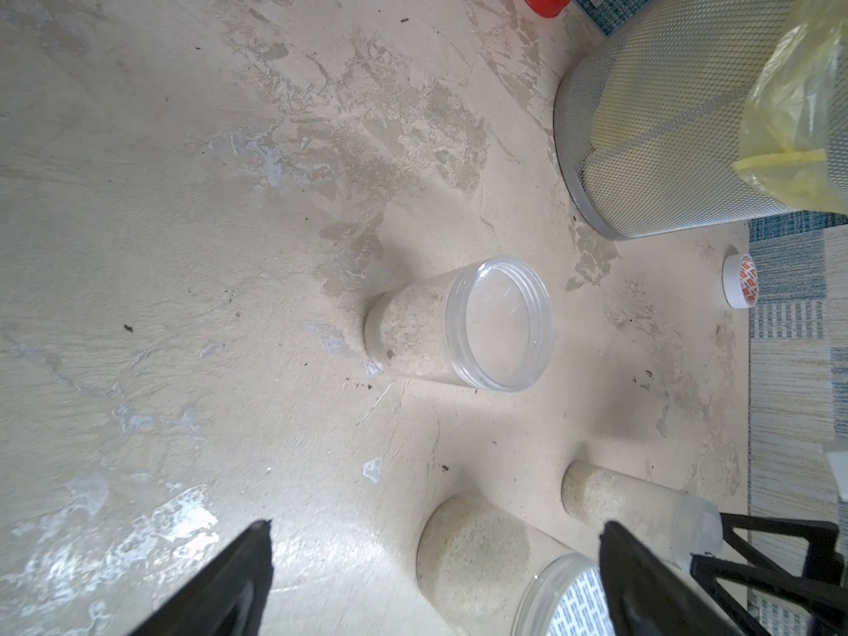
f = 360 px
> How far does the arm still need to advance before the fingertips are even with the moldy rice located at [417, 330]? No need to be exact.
11 cm.
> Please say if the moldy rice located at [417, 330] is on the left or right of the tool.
Left.
